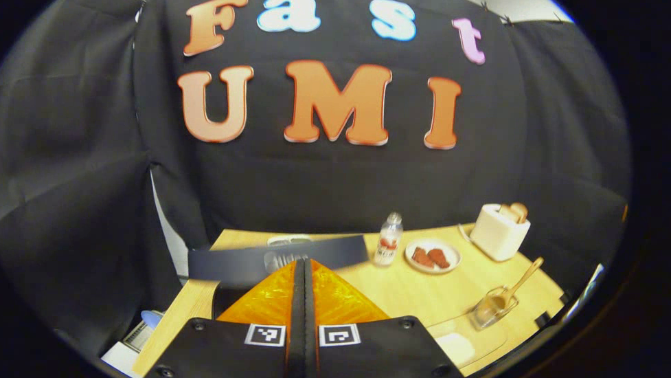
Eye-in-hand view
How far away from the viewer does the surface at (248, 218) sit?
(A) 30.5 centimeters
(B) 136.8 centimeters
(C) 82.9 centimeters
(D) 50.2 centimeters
C
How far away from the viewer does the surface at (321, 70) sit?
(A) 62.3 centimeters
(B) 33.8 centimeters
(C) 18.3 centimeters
A
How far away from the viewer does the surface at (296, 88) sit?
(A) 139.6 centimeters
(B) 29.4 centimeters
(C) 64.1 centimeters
C
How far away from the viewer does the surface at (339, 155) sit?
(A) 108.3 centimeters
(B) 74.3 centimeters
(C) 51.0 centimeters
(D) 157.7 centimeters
B
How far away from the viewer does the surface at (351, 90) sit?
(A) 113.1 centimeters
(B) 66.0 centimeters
B
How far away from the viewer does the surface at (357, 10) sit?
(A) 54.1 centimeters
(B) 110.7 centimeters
A
